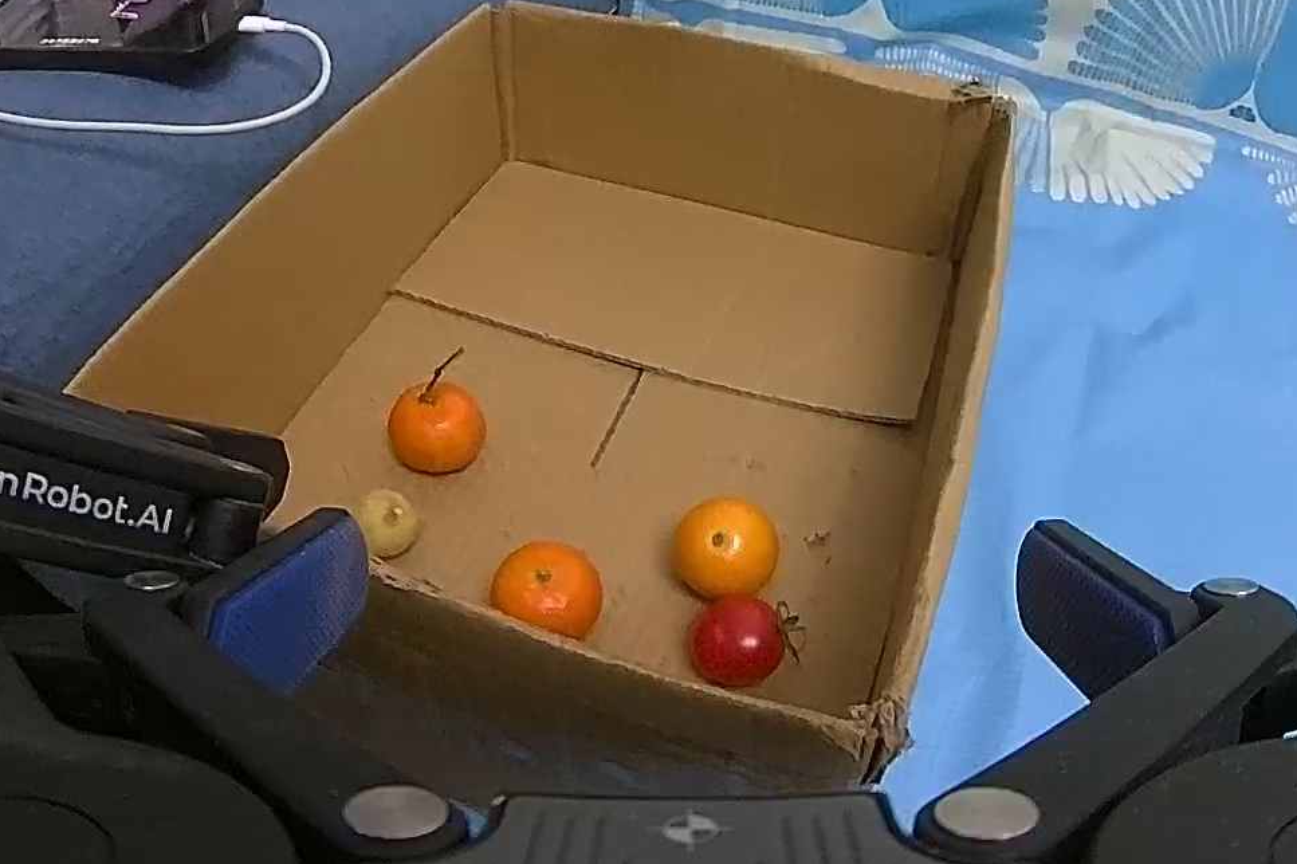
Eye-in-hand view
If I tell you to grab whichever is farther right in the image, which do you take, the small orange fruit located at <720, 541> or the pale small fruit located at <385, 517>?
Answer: The small orange fruit
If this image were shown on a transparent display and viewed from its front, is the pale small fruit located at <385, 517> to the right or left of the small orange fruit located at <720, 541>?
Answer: Left
